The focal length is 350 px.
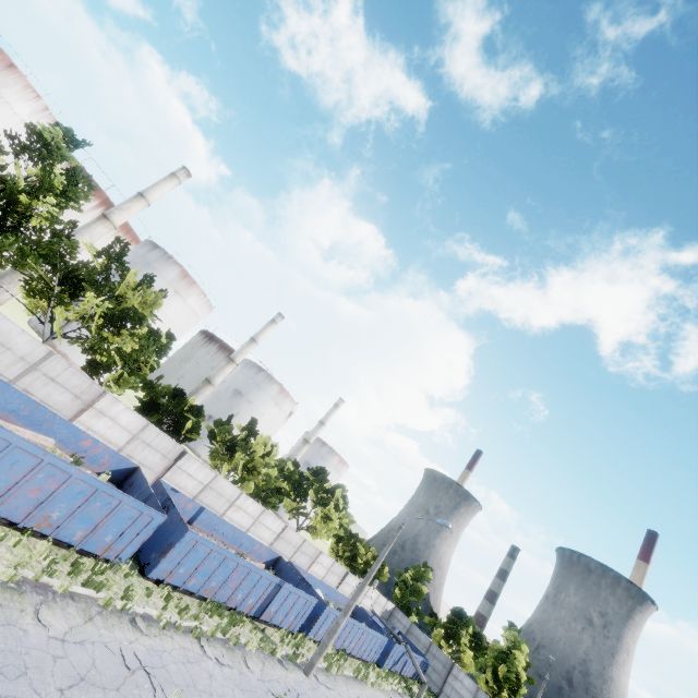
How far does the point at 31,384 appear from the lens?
607 inches

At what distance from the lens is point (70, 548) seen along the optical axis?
11844 millimetres

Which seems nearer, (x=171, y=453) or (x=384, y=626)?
(x=171, y=453)

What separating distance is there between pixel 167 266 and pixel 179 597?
41.0 m

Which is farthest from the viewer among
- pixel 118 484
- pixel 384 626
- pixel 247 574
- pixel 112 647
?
pixel 384 626

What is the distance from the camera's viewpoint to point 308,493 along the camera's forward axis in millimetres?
35969

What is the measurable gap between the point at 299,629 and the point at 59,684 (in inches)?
706

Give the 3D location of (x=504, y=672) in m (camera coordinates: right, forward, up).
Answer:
(16.49, 37.03, -34.31)

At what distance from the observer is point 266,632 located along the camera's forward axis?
1853cm

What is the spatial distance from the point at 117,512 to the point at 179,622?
4.77 meters

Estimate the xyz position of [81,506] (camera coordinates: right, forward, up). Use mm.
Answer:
(-8907, 11609, -5242)

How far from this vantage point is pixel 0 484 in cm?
1012

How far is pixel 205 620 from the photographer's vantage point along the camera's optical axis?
48.6ft

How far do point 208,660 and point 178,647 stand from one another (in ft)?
4.83

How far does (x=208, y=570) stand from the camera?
15672mm

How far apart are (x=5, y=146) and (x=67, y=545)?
1670 inches

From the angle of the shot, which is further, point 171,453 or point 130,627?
point 171,453

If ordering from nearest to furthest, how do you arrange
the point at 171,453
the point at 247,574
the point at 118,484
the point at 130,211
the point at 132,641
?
1. the point at 132,641
2. the point at 118,484
3. the point at 247,574
4. the point at 171,453
5. the point at 130,211

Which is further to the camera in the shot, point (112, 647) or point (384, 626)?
point (384, 626)

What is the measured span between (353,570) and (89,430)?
3244 cm

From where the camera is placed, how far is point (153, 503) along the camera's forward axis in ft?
47.7

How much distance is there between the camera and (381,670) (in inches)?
1139

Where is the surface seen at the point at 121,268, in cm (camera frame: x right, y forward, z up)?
(-1364, 2094, 481)
